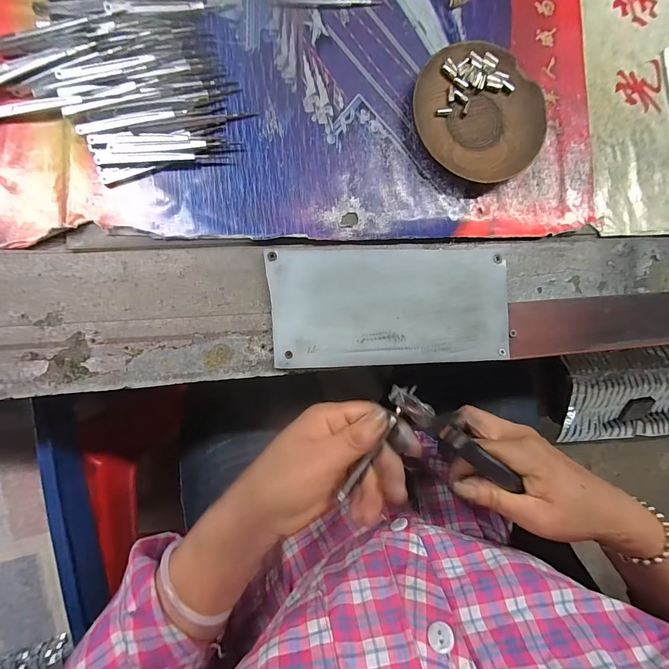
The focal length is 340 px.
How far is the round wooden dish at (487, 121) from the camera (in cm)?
28.8
